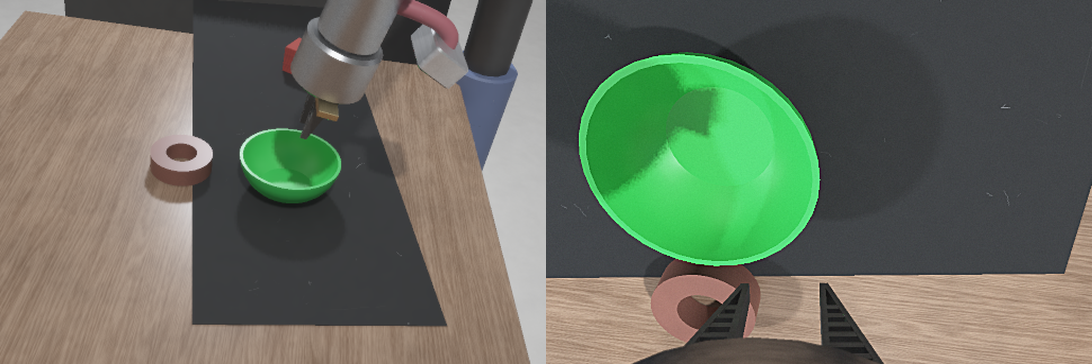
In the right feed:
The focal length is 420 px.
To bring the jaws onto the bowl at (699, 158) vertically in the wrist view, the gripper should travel 1.0 centimetres up.
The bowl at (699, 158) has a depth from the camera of 21.4 centimetres.
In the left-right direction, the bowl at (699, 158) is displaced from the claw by 4.9 centimetres left.
